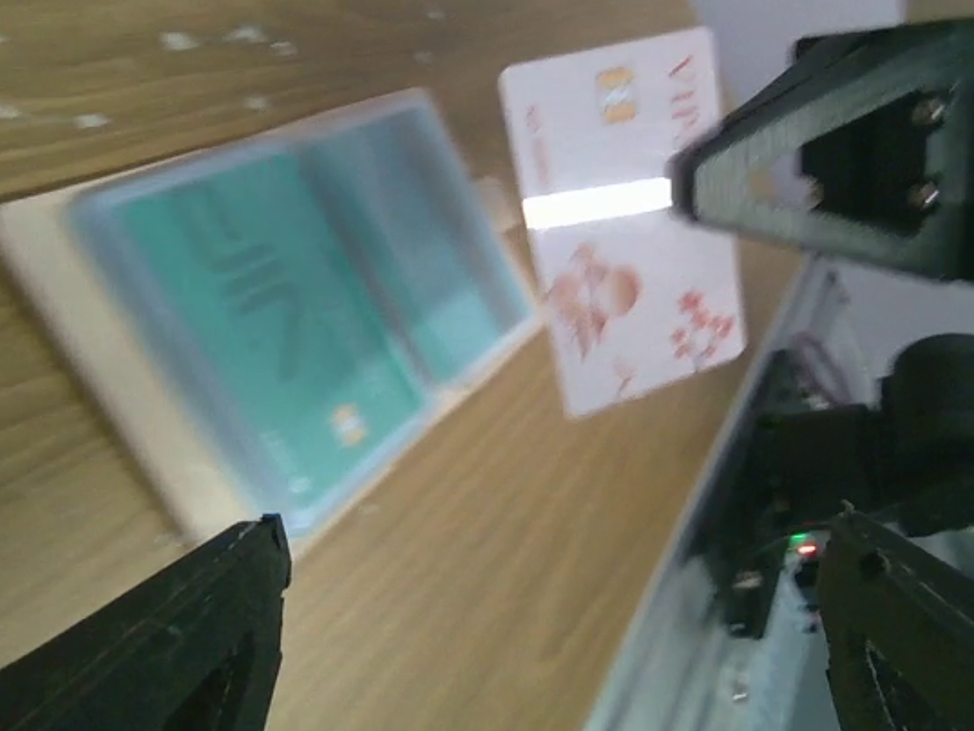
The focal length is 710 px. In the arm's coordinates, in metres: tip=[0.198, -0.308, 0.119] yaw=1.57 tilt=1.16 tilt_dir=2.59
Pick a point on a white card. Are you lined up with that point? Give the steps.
White card: at (623, 228)
Spot straight below the gripper: (173, 600)
Error right in the image ≈ 0.047 m
Error up in the image ≈ 0.082 m
Image right, in the arm's axes = (cos(yaw), sin(yaw)) = (cos(1.57), sin(1.57)) = (0.001, 1.000)
Image up, in the arm's axes = (-sin(yaw), cos(yaw)) = (-1.000, 0.001)
Move = error right × image right + error up × image up = 0.047 × (0.001, 1.000) + 0.082 × (-1.000, 0.001) = (-0.082, 0.047) m
Target = tip + move = (0.198, -0.308) + (-0.082, 0.047) = (0.116, -0.261) m
Distance to move = √((-0.082)² + 0.047²) = 0.095 m
Lined up (within 0.02 m)? 0.095 ≥ 0.02, so no
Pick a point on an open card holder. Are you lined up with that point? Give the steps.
Open card holder: at (80, 317)
Spot straight below the gripper: (173, 600)
Error right in the image ≈ -0.035 m
Error up in the image ≈ 0.058 m
Image right, in the arm's axes = (cos(yaw), sin(yaw)) = (cos(1.57), sin(1.57)) = (0.001, 1.000)
Image up, in the arm's axes = (-sin(yaw), cos(yaw)) = (-1.000, 0.001)
Move = error right × image right + error up × image up = -0.035 × (0.001, 1.000) + 0.058 × (-1.000, 0.001) = (-0.058, -0.035) m
Target = tip + move = (0.198, -0.308) + (-0.058, -0.035) = (0.140, -0.343) m
Distance to move = √((-0.058)² + (-0.035)²) = 0.068 m
Lined up (within 0.02 m)? 0.068 ≥ 0.02, so no
